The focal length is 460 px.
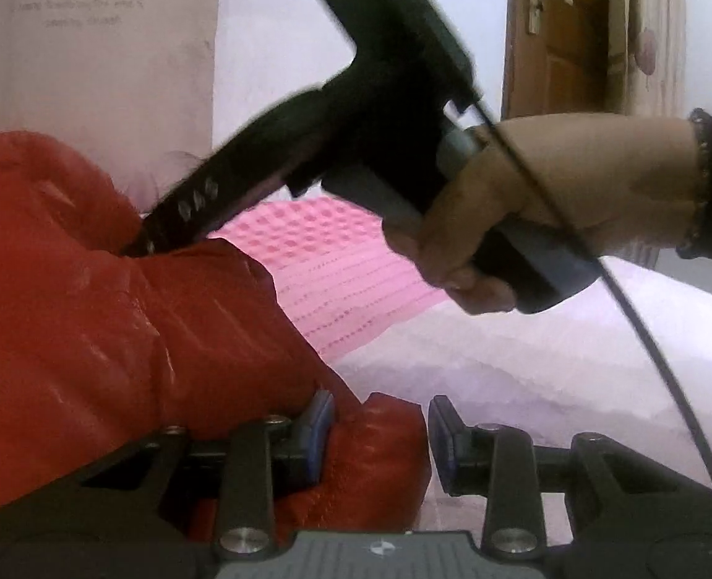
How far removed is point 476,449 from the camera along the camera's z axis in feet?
0.331

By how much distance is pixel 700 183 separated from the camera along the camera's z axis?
0.162 meters

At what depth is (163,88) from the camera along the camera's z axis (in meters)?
0.441

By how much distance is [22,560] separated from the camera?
0.045 metres

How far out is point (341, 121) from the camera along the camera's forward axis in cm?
17.1

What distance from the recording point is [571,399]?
0.288 metres

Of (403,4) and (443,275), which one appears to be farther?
(443,275)

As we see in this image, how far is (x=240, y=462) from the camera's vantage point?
0.085 metres

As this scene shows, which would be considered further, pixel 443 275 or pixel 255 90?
pixel 255 90

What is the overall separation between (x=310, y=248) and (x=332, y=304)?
0.477 feet

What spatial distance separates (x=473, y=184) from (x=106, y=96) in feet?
1.329

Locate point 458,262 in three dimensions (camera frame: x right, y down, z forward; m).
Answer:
(0.045, -0.012, 0.203)

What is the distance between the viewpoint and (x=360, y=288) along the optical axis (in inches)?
17.71

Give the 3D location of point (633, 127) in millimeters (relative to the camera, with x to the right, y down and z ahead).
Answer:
(121, -72, 169)

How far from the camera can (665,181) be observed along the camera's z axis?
169 mm

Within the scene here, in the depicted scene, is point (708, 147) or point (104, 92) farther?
point (104, 92)

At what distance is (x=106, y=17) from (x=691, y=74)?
1.707 metres

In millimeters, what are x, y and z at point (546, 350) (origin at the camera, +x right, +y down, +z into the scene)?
(151, 49, 346)

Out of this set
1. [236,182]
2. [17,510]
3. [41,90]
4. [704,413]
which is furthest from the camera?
[41,90]

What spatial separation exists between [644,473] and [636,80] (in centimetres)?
139.7

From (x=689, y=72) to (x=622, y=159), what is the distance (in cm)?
162.0

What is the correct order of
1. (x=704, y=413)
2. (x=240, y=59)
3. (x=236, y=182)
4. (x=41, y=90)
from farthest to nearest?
(x=240, y=59) > (x=41, y=90) > (x=704, y=413) > (x=236, y=182)

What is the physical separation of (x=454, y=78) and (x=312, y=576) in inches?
5.71
